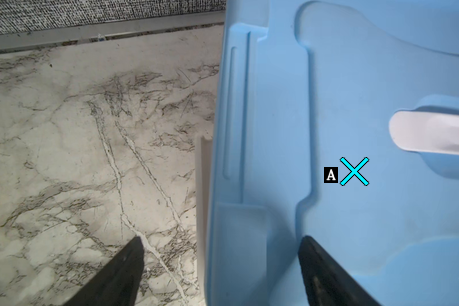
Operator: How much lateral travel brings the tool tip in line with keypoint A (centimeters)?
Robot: right by 8 cm
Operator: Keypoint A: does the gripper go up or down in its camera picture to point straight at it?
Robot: up
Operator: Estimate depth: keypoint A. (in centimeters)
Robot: about 11 cm
